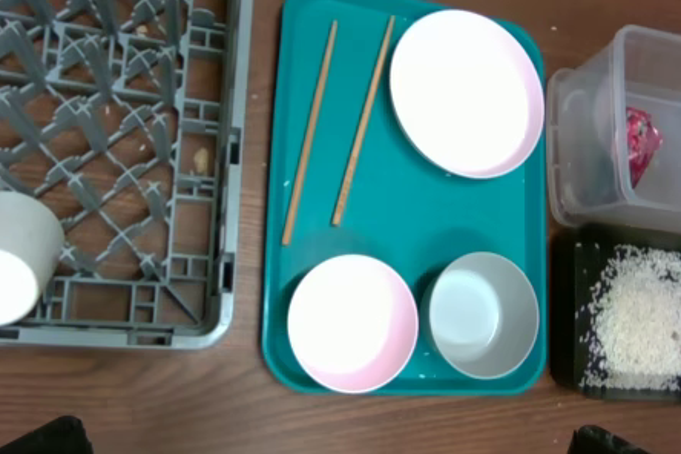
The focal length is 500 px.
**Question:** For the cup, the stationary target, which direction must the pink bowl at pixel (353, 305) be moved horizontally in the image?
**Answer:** left

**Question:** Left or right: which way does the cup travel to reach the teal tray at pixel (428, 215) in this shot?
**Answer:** right

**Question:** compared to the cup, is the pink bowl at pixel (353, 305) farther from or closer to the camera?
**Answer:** farther

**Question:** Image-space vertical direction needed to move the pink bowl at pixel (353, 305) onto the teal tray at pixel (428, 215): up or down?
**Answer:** up

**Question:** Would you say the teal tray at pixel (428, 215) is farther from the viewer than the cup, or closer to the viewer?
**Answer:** farther

